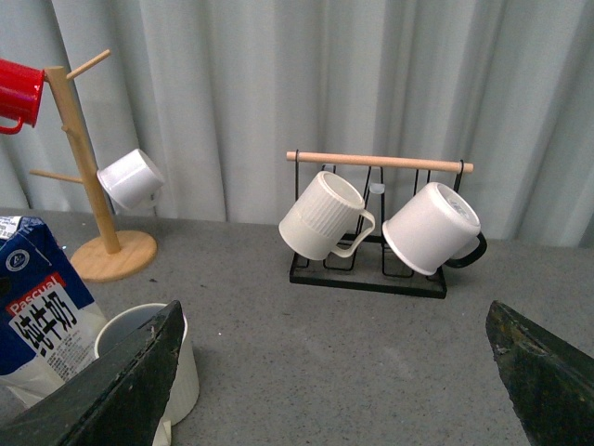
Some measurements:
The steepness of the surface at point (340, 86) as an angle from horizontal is 87°.
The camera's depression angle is 30°.
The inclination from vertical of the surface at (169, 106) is 5°.
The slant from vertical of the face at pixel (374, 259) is 89°.
